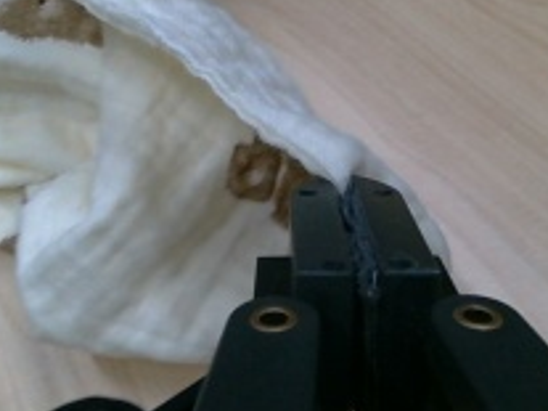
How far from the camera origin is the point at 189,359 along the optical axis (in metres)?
0.147

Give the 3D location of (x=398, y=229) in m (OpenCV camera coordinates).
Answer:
(0.018, 0.003, 0.083)

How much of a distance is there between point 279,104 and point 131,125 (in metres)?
0.033

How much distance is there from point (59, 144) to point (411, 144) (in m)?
0.119

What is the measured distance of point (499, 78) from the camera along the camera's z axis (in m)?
0.218

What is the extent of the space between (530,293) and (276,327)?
5.12 inches

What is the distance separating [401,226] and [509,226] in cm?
11.6

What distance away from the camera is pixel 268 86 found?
4.79 inches

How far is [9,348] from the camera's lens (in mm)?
180

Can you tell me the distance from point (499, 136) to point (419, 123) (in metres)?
0.029

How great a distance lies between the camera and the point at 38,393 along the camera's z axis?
17.2 centimetres

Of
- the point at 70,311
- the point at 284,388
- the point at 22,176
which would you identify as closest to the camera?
the point at 284,388

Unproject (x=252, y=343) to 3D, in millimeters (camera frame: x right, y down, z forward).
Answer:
(-2, 15, 65)

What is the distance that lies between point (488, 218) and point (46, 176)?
14.3cm

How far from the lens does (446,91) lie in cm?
21.7

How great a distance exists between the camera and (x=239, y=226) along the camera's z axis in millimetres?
136

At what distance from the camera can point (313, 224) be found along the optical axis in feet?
0.287

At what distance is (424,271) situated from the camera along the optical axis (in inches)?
2.88

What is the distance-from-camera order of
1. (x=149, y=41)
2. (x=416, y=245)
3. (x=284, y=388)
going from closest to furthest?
(x=284, y=388), (x=416, y=245), (x=149, y=41)

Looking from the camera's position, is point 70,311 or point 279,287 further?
point 70,311

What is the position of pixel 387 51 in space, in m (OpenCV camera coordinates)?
(0.047, -0.063, 0.231)

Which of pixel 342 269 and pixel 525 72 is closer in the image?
pixel 342 269

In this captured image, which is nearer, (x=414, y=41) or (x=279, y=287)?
(x=279, y=287)
